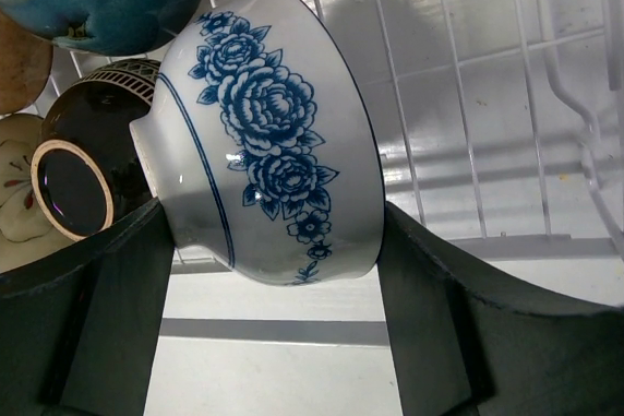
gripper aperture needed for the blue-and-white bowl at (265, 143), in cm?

6.7cm

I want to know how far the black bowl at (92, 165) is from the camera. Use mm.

190mm

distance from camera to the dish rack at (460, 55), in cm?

21.5cm

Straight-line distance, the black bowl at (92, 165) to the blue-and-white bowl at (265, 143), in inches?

4.3in

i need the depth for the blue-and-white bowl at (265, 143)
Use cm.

11.8cm

